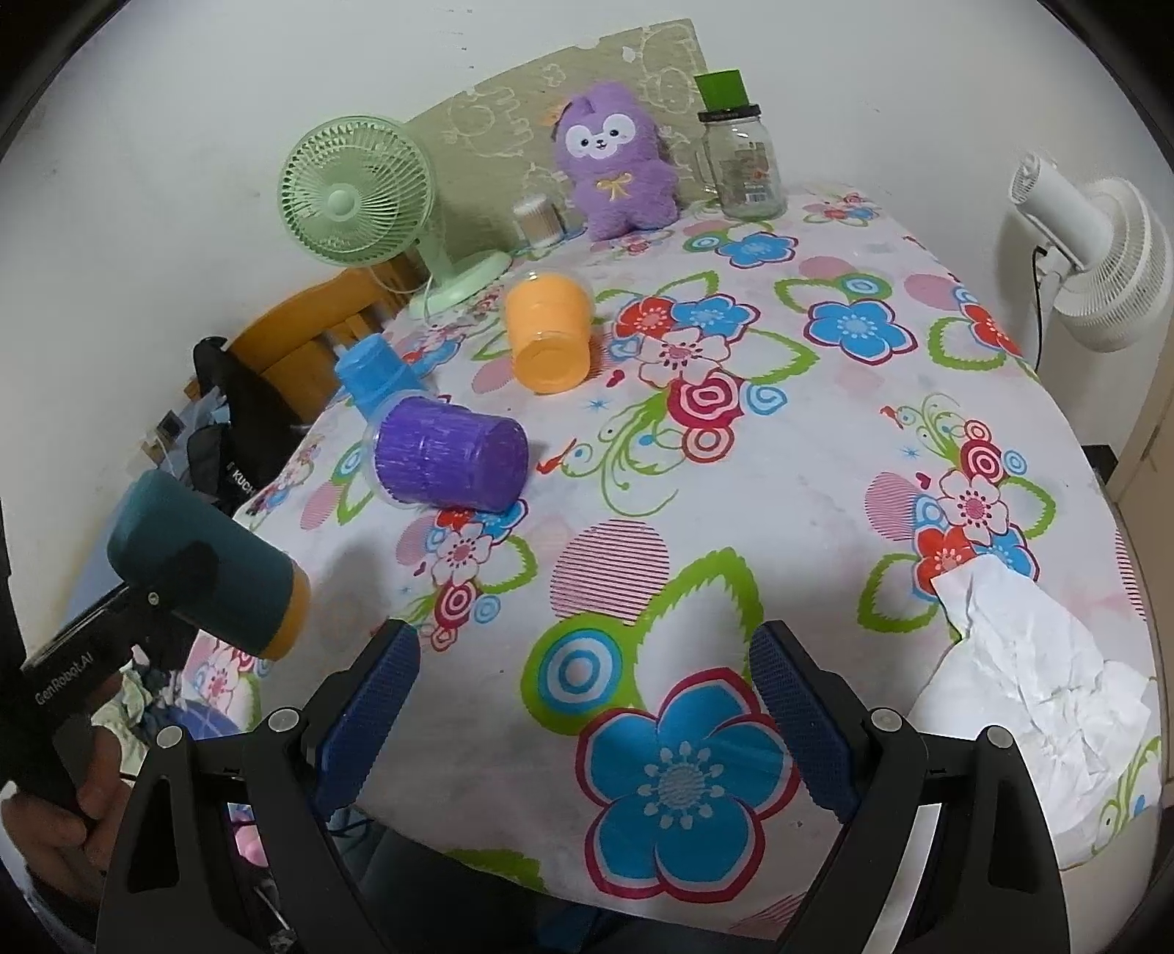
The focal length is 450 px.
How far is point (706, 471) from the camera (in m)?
0.228
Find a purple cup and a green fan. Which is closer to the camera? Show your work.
Purple cup: pixel (434, 452), depth ≈ 23.5 cm
Green fan: pixel (356, 180), depth ≈ 38.1 cm
Comparison: 23.5 < 38.1
Answer: purple cup
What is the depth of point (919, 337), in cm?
22.8
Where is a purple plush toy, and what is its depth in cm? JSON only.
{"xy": [605, 137], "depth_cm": 42.3}
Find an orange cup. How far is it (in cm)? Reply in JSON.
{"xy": [548, 306], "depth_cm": 29.7}
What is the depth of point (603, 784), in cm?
15.0
